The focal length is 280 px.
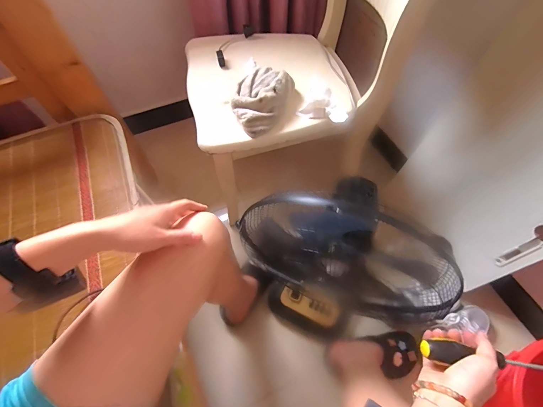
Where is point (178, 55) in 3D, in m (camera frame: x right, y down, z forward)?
(-0.374, -0.597, 1.138)

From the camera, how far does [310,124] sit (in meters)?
0.677

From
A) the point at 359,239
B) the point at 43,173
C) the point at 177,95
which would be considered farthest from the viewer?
the point at 177,95

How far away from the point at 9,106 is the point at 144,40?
1.747ft

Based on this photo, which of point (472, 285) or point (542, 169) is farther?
point (472, 285)

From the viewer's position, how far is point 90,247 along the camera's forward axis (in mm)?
328

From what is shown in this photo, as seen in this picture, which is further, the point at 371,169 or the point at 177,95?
the point at 177,95

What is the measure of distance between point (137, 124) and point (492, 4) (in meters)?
1.237

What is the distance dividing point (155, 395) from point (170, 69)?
1.124 m

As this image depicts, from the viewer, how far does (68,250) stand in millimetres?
313

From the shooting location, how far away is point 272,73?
664 millimetres

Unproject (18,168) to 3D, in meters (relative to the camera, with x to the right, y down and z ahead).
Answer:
(-0.630, -0.086, 0.704)

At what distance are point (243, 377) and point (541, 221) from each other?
79.0 cm

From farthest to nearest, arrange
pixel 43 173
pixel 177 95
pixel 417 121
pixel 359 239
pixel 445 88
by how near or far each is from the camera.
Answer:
pixel 177 95 > pixel 417 121 > pixel 445 88 > pixel 43 173 > pixel 359 239

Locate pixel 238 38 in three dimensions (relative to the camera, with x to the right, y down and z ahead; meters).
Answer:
(-0.095, -0.484, 0.829)

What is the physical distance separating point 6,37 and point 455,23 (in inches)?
42.76

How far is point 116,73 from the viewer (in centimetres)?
107.6

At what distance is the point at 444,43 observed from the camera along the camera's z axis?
773mm

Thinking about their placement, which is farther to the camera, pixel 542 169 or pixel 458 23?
pixel 458 23

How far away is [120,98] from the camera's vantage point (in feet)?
3.695

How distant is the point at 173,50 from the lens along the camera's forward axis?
112.0cm

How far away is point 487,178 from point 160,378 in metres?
0.778

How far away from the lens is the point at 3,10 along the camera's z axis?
601 mm
